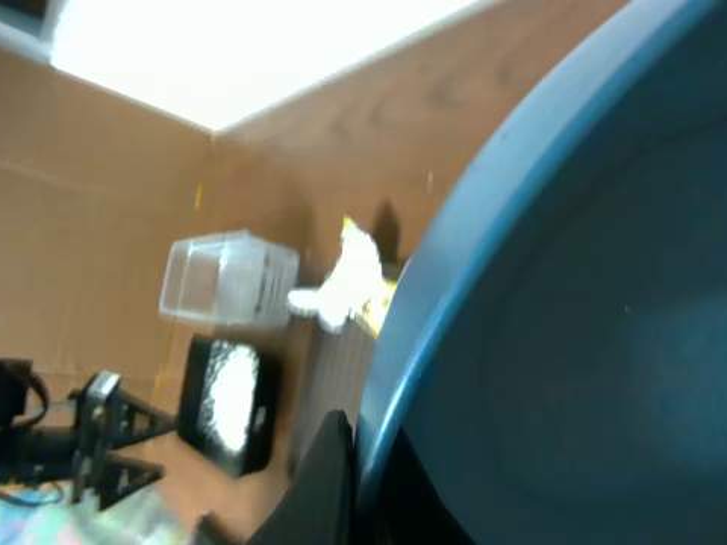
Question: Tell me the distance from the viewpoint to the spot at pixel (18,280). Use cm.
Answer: around 90.0 cm

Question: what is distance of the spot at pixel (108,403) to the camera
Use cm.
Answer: around 51.9 cm

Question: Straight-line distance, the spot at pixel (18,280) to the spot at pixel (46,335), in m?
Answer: around 0.116 m

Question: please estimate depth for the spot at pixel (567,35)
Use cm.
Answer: around 45.6 cm

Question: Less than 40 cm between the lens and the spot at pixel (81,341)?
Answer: no

